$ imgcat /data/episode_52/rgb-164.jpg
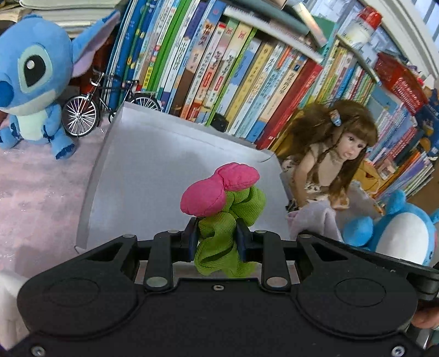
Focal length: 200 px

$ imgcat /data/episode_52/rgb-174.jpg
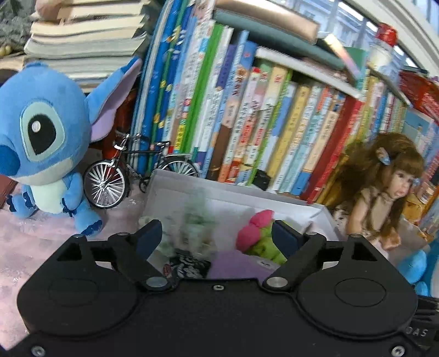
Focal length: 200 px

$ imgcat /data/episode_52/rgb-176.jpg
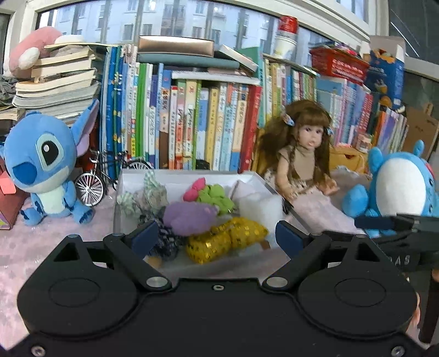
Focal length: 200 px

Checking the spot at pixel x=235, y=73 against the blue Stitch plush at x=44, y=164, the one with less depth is the blue Stitch plush at x=44, y=164.
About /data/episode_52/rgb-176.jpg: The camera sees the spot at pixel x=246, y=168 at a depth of 52.1 cm.
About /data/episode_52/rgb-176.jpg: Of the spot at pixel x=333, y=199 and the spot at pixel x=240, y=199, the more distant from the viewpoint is the spot at pixel x=333, y=199.
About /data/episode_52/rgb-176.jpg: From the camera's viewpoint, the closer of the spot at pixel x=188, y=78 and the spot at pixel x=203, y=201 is the spot at pixel x=203, y=201.
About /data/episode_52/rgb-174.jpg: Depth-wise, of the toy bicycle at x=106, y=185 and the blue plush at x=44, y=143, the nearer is the blue plush.
